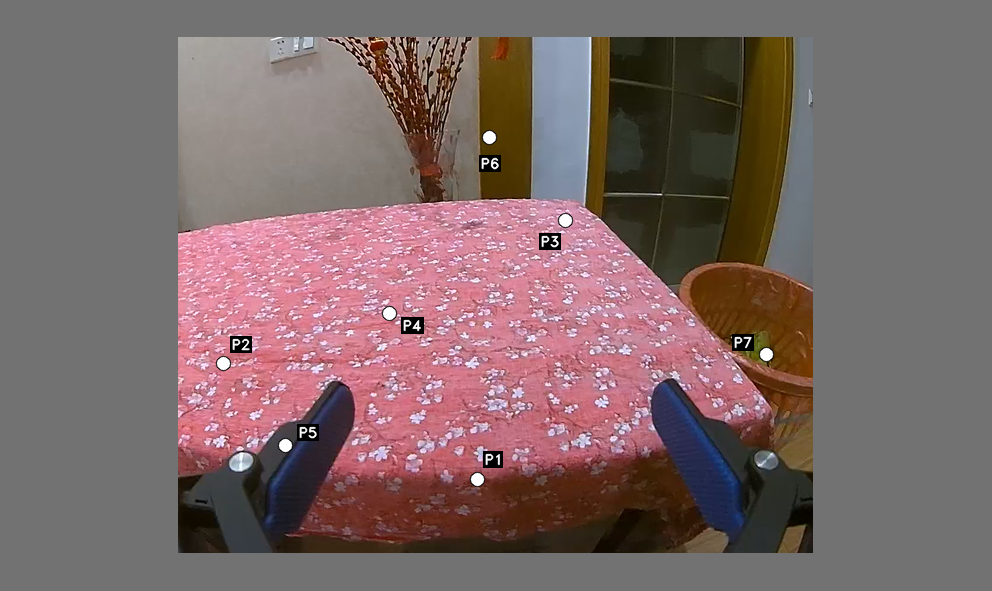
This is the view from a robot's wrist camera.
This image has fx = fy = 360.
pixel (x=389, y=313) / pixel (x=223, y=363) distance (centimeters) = 18.7
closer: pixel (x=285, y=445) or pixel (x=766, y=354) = pixel (x=285, y=445)
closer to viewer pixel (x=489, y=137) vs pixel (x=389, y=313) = pixel (x=389, y=313)
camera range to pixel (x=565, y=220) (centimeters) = 62.2
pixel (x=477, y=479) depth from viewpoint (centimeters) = 20.9
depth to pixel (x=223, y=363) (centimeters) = 27.7
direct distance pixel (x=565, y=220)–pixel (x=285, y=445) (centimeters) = 60.1
